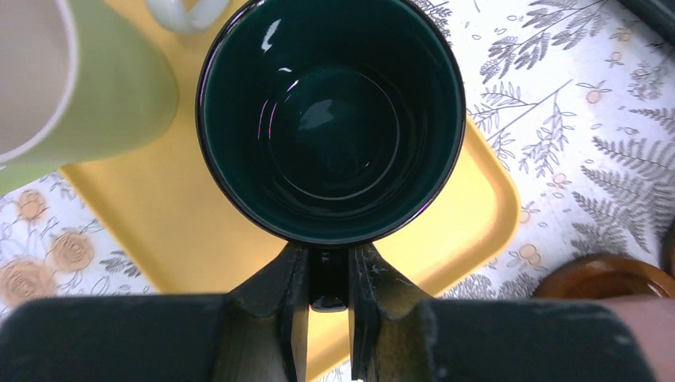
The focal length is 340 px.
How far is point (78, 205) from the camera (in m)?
0.223
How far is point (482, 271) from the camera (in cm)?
23.0
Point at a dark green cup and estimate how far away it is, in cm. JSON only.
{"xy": [331, 107], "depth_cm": 14.8}
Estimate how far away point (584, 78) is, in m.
0.216
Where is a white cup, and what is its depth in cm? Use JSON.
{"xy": [184, 21], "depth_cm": 14.7}
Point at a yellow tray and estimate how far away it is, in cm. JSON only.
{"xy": [197, 248], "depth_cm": 22.3}
